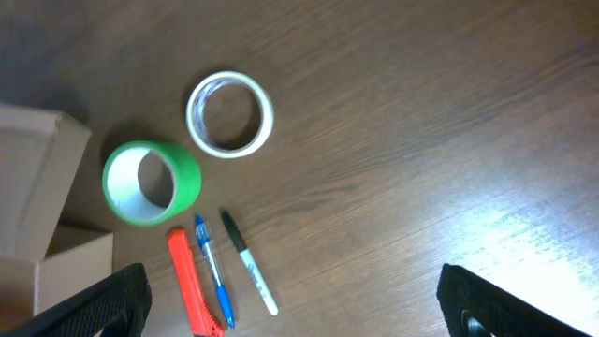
From the end effector fingertips to the tape roll at (136, 210) it is 30.7 centimetres.
